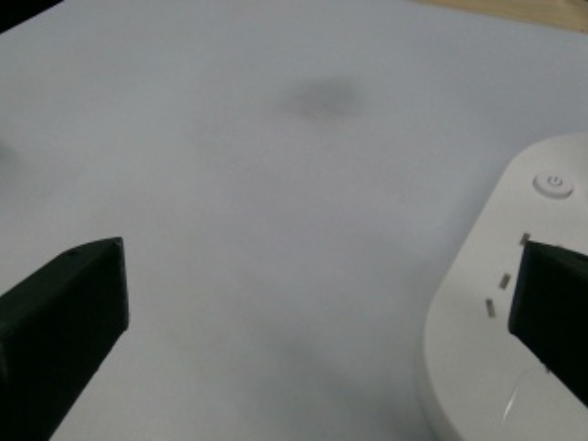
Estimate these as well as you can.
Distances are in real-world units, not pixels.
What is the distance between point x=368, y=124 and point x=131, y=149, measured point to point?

17.7 cm.

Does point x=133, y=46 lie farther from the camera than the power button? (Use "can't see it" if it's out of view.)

Yes.

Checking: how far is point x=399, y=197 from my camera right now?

23.7 cm.

